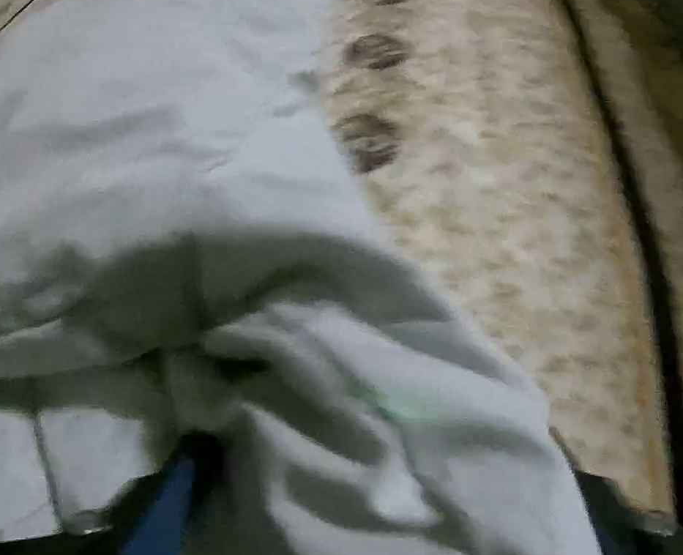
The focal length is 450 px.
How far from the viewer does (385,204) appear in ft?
0.692

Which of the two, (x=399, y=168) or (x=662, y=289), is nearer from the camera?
(x=662, y=289)

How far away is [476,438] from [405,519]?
0.021m

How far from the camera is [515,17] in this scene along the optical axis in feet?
0.985

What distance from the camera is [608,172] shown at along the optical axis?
21.2cm

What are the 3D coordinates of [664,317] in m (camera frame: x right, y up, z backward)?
(0.146, -0.016, -0.166)

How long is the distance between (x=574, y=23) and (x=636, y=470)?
0.337 m

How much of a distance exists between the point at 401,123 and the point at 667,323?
172 mm

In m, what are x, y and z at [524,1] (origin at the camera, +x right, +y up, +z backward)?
(0.154, 0.244, -0.315)

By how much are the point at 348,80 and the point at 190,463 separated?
0.240 meters

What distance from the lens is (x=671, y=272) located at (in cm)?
17.7

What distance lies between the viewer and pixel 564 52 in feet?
0.894

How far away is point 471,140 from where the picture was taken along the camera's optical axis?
0.752 ft

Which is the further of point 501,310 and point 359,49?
point 359,49

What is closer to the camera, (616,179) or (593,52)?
(616,179)

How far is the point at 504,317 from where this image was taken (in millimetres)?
175

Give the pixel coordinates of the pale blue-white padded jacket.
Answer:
(89, 177)

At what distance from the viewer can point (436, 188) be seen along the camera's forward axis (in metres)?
0.213
